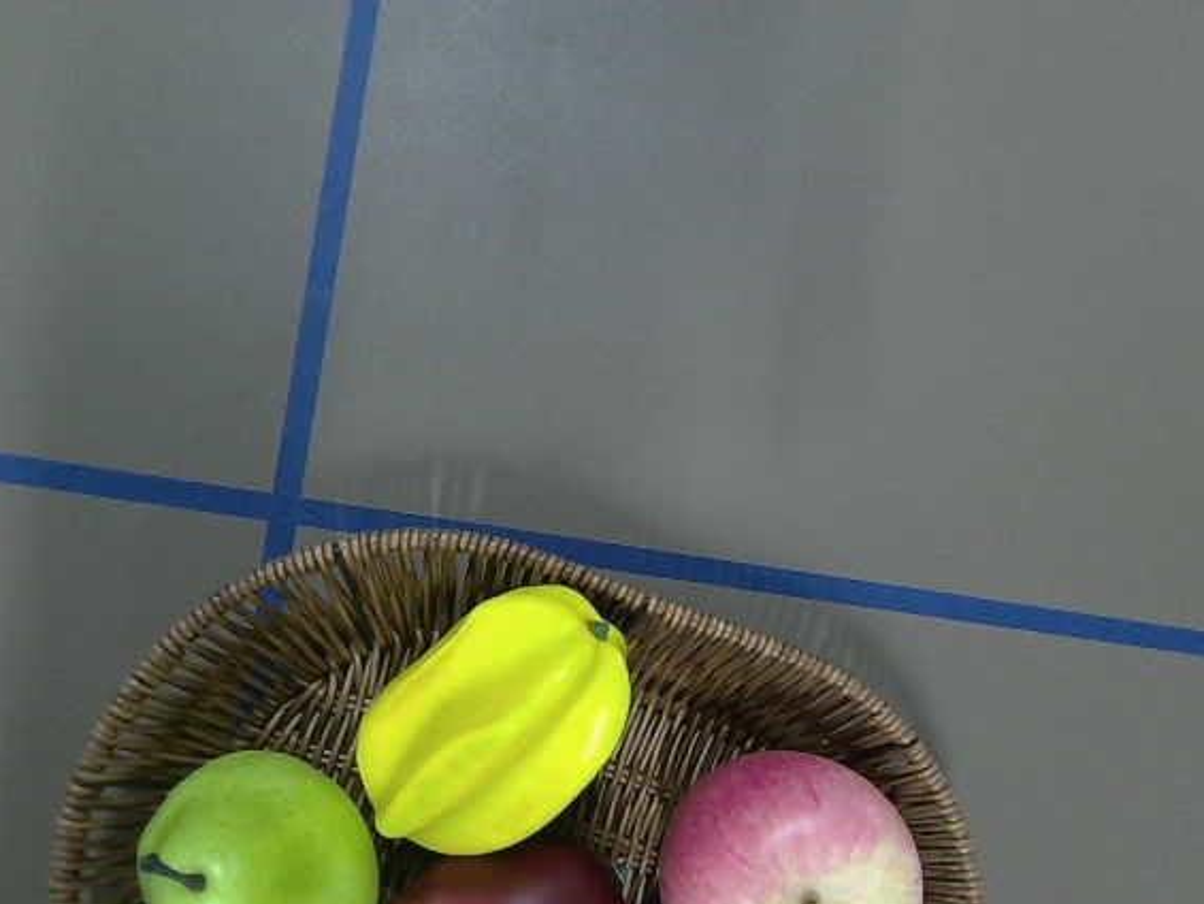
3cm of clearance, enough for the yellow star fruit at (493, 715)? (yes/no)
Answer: no
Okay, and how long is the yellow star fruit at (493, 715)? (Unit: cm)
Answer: 9.1
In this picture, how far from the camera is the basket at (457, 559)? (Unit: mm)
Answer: 326
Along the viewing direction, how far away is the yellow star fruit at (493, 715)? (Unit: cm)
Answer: 28.9
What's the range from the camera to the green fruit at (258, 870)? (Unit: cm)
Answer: 28.7
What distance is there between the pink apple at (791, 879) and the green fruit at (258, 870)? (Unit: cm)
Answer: 15.7
